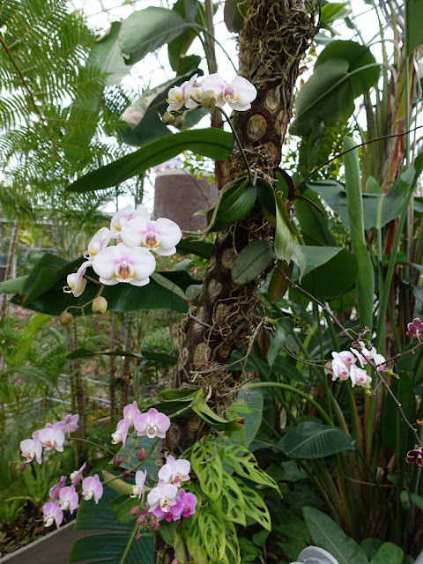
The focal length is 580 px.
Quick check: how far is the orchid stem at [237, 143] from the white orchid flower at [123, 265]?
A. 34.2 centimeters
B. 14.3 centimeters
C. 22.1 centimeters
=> C. 22.1 centimeters
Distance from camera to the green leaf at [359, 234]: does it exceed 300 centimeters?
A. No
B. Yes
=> A. No
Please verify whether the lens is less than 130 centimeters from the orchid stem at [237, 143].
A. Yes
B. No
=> A. Yes
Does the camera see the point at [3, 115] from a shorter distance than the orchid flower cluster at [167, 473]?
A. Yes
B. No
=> B. No
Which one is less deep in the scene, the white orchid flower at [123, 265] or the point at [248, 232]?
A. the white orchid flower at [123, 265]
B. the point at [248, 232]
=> A. the white orchid flower at [123, 265]
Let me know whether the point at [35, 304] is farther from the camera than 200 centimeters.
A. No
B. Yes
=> A. No
